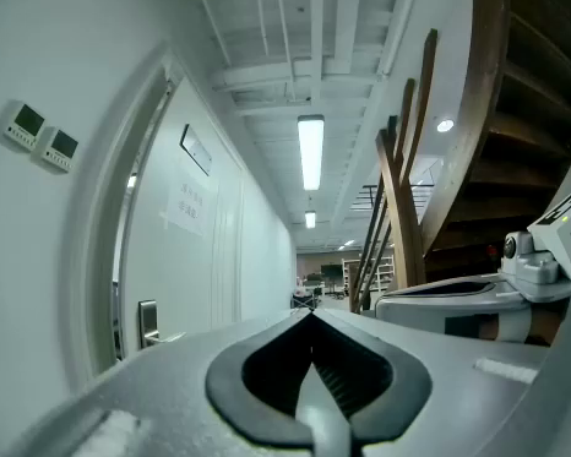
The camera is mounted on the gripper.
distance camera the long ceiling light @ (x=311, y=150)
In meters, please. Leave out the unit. 1.445
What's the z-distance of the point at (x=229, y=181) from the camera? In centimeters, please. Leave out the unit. 123.9
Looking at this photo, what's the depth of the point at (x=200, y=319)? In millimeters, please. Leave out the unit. 800
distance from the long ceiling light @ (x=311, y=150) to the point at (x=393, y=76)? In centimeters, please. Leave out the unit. 81.9
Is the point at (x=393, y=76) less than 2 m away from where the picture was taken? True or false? true
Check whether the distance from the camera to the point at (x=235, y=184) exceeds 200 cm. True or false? false
